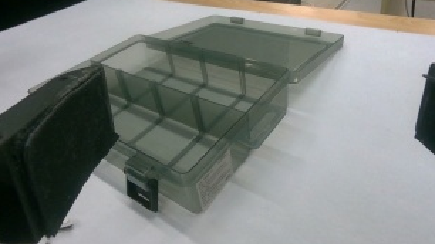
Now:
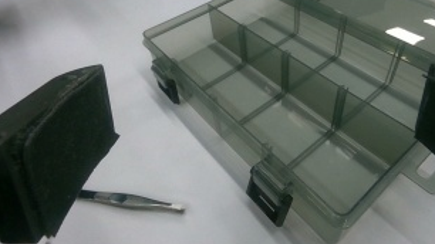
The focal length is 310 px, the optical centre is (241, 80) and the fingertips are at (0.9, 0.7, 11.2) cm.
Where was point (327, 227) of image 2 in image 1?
[187, 195]
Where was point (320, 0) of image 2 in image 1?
[190, 44]
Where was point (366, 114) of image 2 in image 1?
[227, 117]
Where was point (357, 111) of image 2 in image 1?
[220, 116]
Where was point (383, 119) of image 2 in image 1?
[236, 115]
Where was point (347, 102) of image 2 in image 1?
[207, 109]
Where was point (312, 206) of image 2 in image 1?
[170, 179]
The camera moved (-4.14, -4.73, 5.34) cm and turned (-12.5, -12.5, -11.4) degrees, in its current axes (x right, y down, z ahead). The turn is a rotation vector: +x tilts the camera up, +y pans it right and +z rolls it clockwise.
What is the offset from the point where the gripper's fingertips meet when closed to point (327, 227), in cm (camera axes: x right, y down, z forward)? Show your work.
In image 1: (187, 195)
Lens distortion: small
With the camera's turn undone = (187, 195) rotated by (12.5, 12.5, 11.4) degrees = (242, 116)
Disparity in y = 116 - 227 = -111 px
Pixels from centre = 116 - 80 = 36 px
Depth = (focal length · move down - pixels from centre · move ahead) / disparity = (310 · (-4.73) - 36 · 5.34) / (-111) = (-1466.3 - 192.24) / (-111) = -1658.54 / (-111) = 14.9 cm
Right of the camera = (x - centre x) · depth / focal length = (327 - 241) · 14.9 / 310 = 4.1 cm
Down from the camera = (y - centre y) · depth / focal length = (227 - 80) · 14.9 / 310 = 7.1 cm
From the fingertips = (right, down, depth) - fingertips = (4.1, 7.1, 14.9) - (0.9, 0.7, 11.2) = (3.2, 6.4, 3.7) cm
Would closing now pinch that exact spot? no
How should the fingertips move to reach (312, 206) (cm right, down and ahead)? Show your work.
In image 1: (170, 179)
Lens distortion: small
With the camera's turn undone = (170, 179) rotated by (12.5, 12.5, 11.4) degrees = (230, 98)
Disparity in y = 98 - 206 = -108 px
Pixels from centre = 98 - 80 = 18 px
Depth = (focal length · move down - pixels from centre · move ahead) / disparity = (310 · (-4.73) - 18 · 5.34) / (-108) = (-1466.3 - 96.12) / (-108) = -1562.42 / (-108) = 14.5 cm
Right of the camera = (x - centre x) · depth / focal length = (312 - 241) · 14.5 / 310 = 3.3 cm
Down from the camera = (y - centre y) · depth / focal length = (206 - 80) · 14.5 / 310 = 5.9 cm
From the fingertips = (right, down, depth) - fingertips = (3.3, 5.9, 14.5) - (0.9, 0.7, 11.2) = (2.4, 5.2, 3.3) cm
Would closing now pinch that exact spot? no
